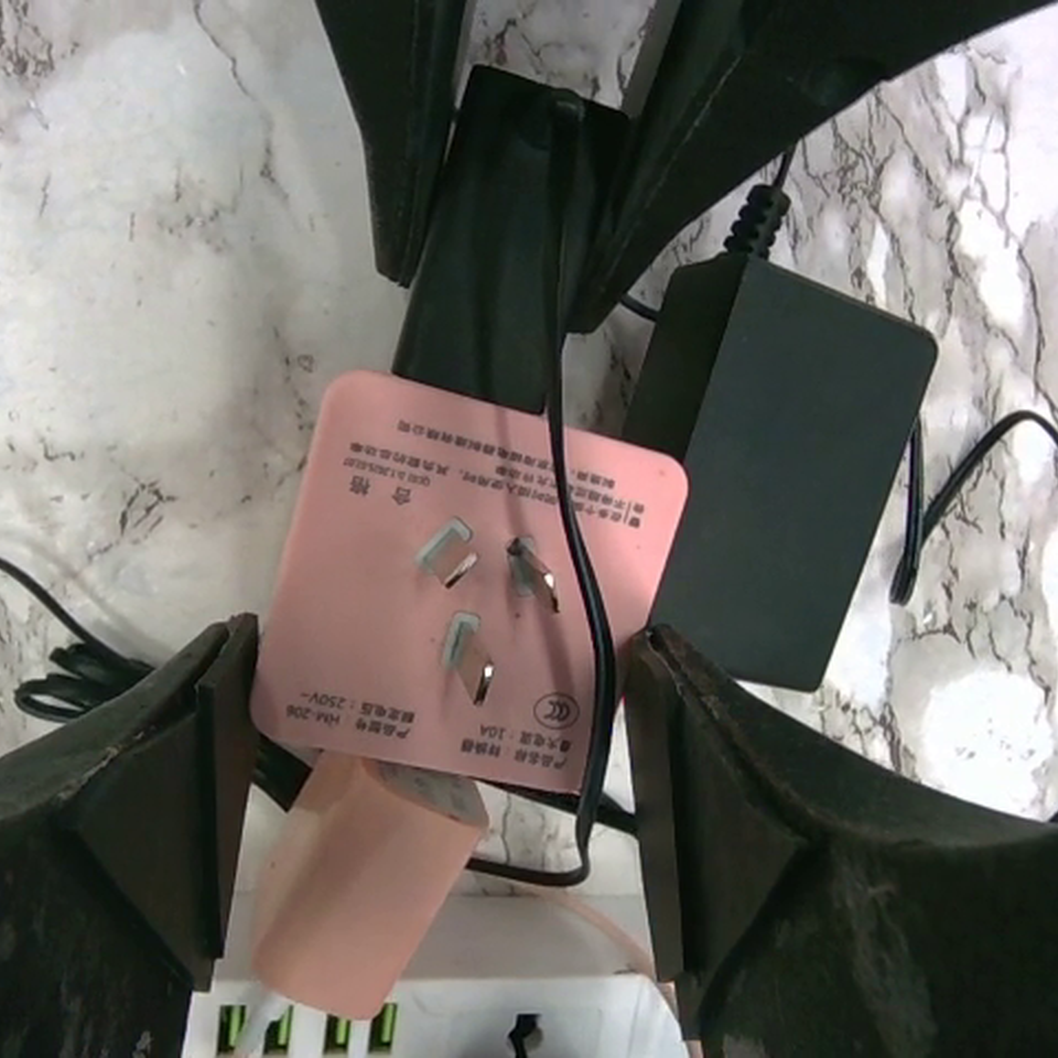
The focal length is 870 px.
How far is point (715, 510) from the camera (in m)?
0.151
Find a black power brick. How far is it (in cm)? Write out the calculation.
Position in the image: (781, 474)
Opposite edges: (623, 424), (879, 513)
Span in the image = √((879 - 623)² + (513 - 424)²) = 271 px
Actual span ≈ 5.0 cm
Distance = focal length × actual span / span in the image = 870 × 5.0 / 271 = 16.1 cm
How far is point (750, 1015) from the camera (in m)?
0.084
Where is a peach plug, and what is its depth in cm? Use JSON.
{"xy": [371, 882], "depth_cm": 14.9}
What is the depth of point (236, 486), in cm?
18.7
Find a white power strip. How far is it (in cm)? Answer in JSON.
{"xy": [437, 1019], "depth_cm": 18.5}
